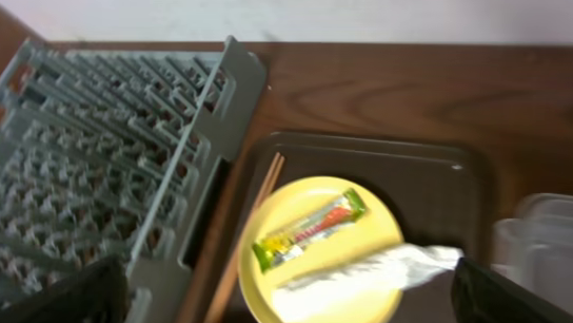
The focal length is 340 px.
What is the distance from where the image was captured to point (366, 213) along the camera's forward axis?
15.24 inches

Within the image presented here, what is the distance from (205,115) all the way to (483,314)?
1.277 ft

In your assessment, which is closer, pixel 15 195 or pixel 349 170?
pixel 349 170

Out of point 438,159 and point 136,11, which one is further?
point 136,11

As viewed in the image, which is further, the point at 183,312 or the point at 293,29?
the point at 293,29

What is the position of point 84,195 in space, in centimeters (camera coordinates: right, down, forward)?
(-32.5, 5.5, 54.5)

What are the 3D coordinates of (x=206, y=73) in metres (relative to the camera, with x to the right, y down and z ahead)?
(-0.119, -0.132, 0.511)

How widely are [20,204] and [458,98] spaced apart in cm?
71.3

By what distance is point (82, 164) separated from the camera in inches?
22.76

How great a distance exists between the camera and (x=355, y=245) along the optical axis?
0.380m

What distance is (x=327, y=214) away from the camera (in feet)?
1.297

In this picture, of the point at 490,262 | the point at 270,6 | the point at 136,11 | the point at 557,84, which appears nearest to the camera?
the point at 490,262

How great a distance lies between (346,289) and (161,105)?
1.340ft

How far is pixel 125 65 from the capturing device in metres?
0.615

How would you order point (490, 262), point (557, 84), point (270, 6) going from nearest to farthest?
1. point (490, 262)
2. point (557, 84)
3. point (270, 6)

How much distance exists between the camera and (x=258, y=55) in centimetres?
56.3

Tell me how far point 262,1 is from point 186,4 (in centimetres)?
13.8

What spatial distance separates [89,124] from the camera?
610 millimetres

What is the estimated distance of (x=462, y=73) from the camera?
0.426 m

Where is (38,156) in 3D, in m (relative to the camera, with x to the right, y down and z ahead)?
(-0.466, -0.009, 0.634)

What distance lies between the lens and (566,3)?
1.159ft

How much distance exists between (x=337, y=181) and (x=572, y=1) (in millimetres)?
303

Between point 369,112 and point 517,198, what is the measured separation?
192 mm
